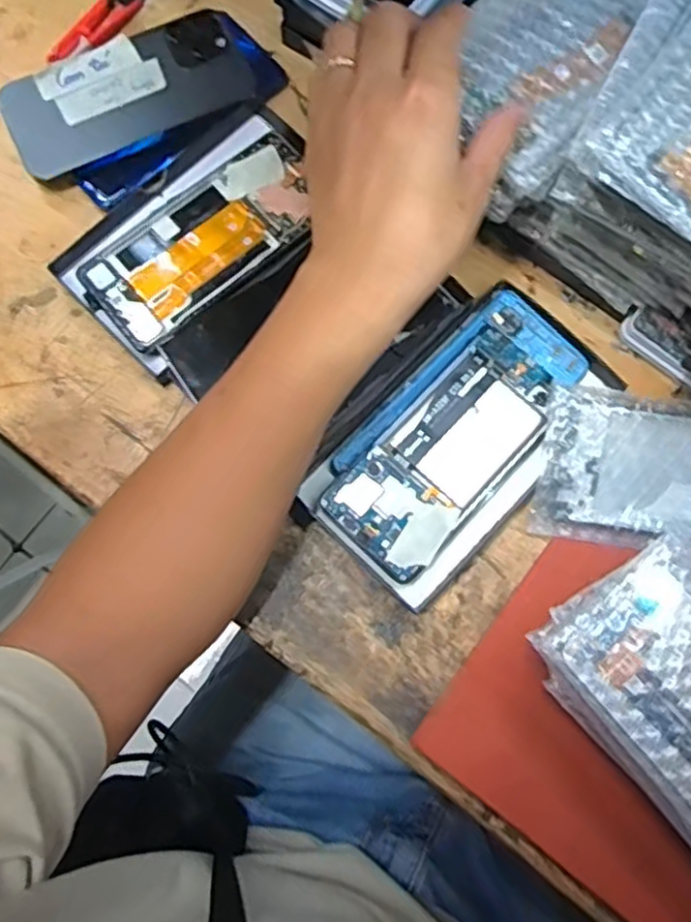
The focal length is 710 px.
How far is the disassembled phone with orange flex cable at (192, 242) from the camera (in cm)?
45.1
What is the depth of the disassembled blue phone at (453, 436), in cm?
42.7
